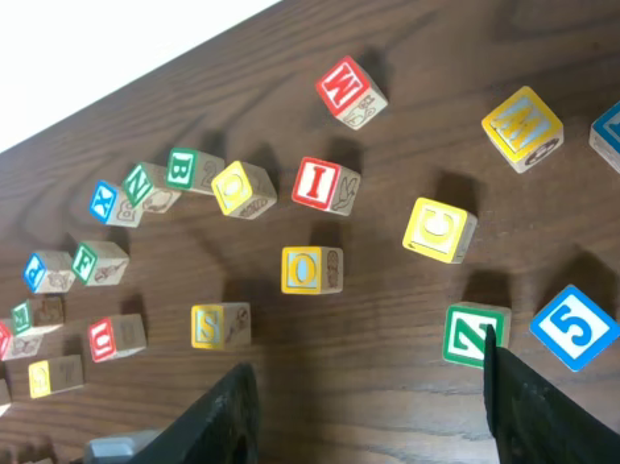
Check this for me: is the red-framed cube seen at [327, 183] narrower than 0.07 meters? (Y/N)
Y.
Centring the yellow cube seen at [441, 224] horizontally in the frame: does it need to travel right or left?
Left.
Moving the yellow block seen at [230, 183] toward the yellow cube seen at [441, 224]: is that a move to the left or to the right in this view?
Right.
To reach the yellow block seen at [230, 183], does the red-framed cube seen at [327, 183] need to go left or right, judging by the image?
Left.
